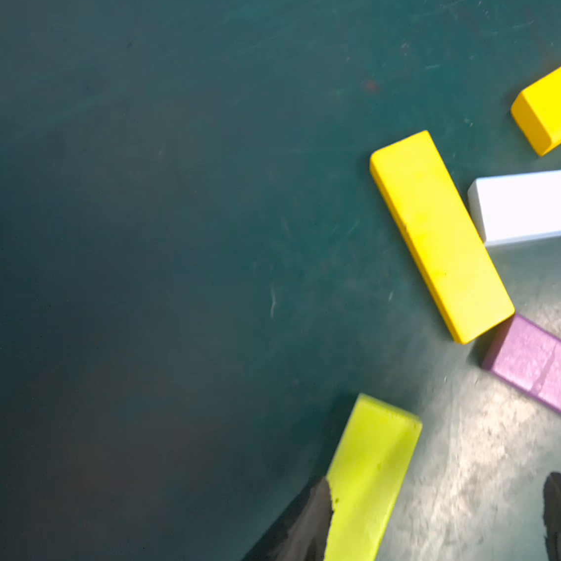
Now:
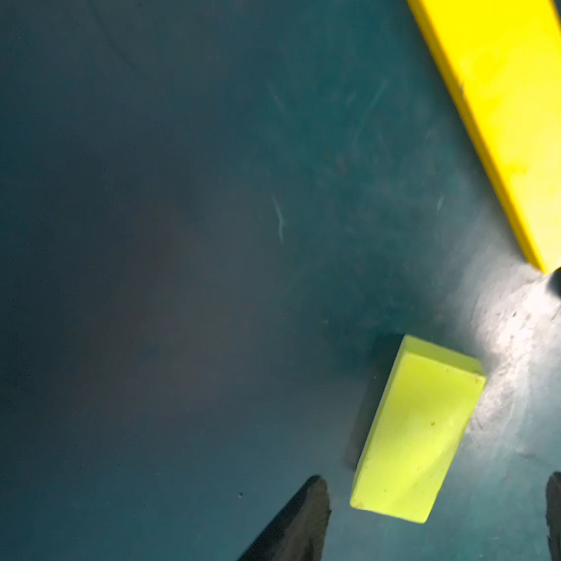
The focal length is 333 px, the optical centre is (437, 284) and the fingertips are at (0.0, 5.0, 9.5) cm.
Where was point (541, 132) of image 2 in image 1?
[454, 253]
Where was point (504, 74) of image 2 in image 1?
[430, 221]
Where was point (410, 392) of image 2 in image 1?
[361, 437]
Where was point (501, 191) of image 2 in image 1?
[431, 288]
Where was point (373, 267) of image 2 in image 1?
[338, 339]
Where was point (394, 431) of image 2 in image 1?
[347, 475]
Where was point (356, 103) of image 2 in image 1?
[338, 231]
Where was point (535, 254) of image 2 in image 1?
[456, 329]
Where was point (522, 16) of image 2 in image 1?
[439, 193]
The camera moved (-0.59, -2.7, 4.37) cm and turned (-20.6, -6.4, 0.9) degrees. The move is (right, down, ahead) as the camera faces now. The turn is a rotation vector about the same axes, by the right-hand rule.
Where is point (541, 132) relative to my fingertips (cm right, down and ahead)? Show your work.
Match in image 1: (454, 253)
Lens distortion: small
With the camera's turn undone = (454, 253) rotated by (20.6, 6.4, -0.9) degrees = (494, 120)
Parallax in x = 494 - 541 = -47 px
Pixels from centre = 494 - 437 = 57 px
Depth = (focal length * move right - pixels from centre * move ahead) / parallax = (333 * (-0.59) - 57 * 4.37) / (-47) = (-196.47 - 249.09) / (-47) = -445.56 / (-47) = 9.5 cm
Right of the camera: about 3.0 cm
Down from the camera: about -4.1 cm
Offset = (right, down, depth) - fingertips = (3.0, -4.1, 9.5) - (0.0, 5.0, 9.5) = (3.0, -9.1, 0.0) cm
Between the fingers? no
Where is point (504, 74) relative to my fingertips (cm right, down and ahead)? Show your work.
Match in image 1: (430, 221)
Lens distortion: small
With the camera's turn undone = (430, 221) rotated by (20.6, 6.4, -0.9) degrees = (467, 81)
Parallax in x = 467 - 504 = -37 px
Pixels from centre = 467 - 437 = 30 px
Depth = (focal length * move right - pixels from centre * move ahead) / parallax = (333 * (-0.59) - 30 * 4.37) / (-37) = (-196.47 - 131.1) / (-37) = -327.57 / (-37) = 8.9 cm
Right of the camera: about 1.8 cm
Down from the camera: about -5.2 cm
Offset = (right, down, depth) - fingertips = (1.8, -5.2, 8.9) - (0.0, 5.0, 9.5) = (1.8, -10.2, -0.6) cm
Between the fingers? no
